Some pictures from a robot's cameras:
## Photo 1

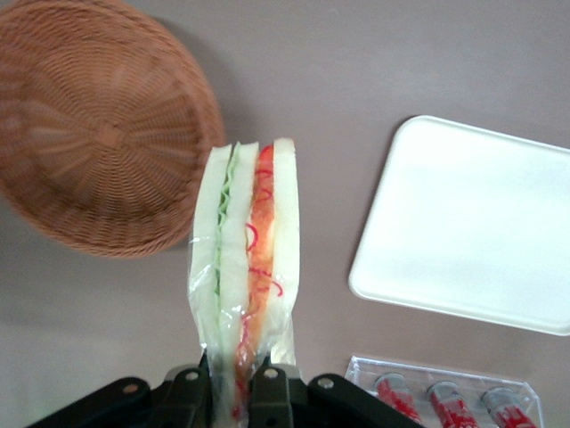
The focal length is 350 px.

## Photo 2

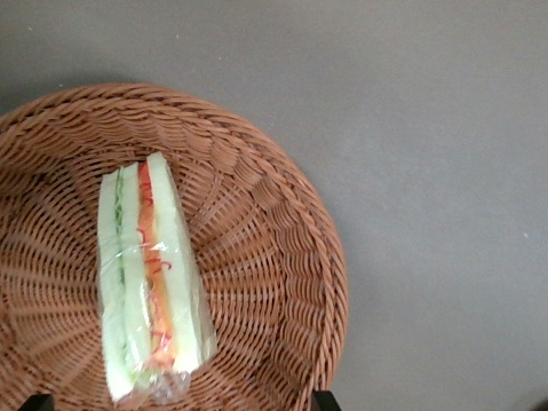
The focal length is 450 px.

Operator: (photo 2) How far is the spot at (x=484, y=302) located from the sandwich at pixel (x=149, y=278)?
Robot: 27.3 centimeters or so.
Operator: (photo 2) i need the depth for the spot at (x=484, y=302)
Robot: I'd say 36.5 centimeters.
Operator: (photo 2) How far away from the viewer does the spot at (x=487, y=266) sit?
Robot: Looks like 36.0 centimeters.
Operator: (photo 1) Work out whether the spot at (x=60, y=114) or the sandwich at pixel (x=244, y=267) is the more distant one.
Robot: Probably the spot at (x=60, y=114).
